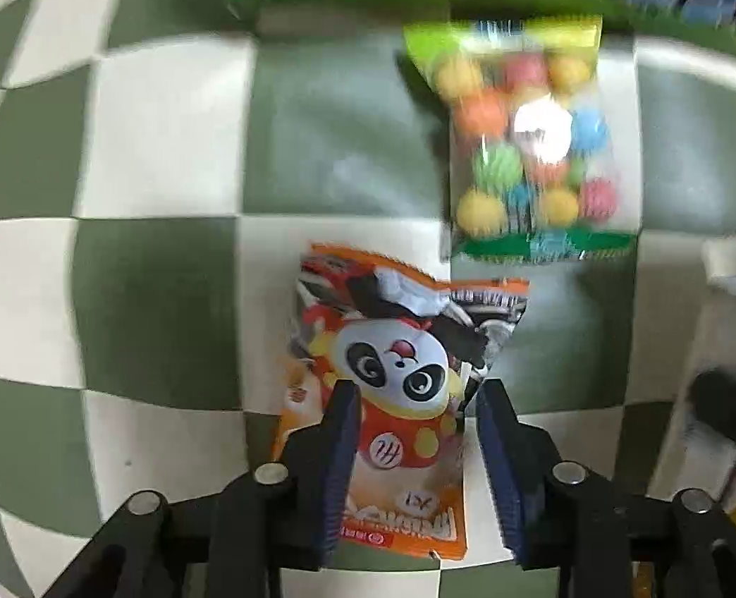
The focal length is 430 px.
Along the viewing direction, how far away is the checkered desk at <59, 193>? Use inches. Just the number.

5.1

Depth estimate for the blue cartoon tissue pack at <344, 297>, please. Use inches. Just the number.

Not found

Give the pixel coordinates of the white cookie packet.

Not found

Does this frame include the small panda snack pack? (yes/no)

Yes

I'd like to know the distance between the surface at <101, 503> and the surface at <135, 401>. Use inches. Just the number.

2.1

